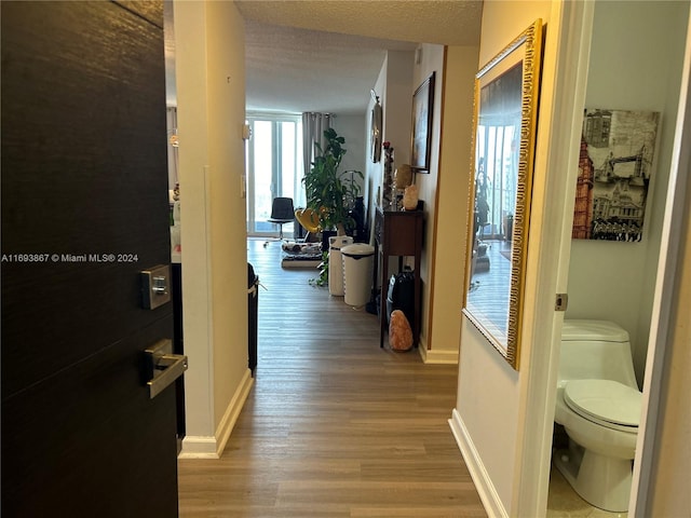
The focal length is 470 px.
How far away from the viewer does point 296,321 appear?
4.35m

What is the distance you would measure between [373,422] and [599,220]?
1538 millimetres

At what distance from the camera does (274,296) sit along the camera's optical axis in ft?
17.2

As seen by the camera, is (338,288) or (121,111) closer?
(121,111)

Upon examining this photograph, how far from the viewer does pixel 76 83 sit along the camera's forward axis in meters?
0.75

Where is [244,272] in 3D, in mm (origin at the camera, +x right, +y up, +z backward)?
(-597, -80, -2799)

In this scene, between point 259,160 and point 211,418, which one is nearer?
point 211,418

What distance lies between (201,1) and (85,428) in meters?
1.74

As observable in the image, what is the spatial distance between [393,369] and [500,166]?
6.11 feet

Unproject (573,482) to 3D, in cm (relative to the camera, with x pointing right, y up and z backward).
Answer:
(98, -97, -204)

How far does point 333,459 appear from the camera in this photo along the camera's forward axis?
2.22m

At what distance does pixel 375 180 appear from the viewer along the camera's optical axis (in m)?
5.59

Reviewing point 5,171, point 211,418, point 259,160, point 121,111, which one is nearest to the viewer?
point 5,171

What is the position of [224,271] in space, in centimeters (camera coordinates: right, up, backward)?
(-59, -6, -231)

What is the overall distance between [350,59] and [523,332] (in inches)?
149

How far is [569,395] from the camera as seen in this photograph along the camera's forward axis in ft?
6.43

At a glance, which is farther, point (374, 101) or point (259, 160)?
point (259, 160)

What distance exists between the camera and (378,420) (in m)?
2.59

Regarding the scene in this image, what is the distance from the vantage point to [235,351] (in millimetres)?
2613

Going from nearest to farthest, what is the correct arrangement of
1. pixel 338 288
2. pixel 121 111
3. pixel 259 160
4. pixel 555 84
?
pixel 121 111
pixel 555 84
pixel 338 288
pixel 259 160

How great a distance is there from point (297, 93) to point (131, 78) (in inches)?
241

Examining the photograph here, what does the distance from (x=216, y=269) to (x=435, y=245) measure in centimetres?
169

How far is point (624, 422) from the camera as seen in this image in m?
1.76
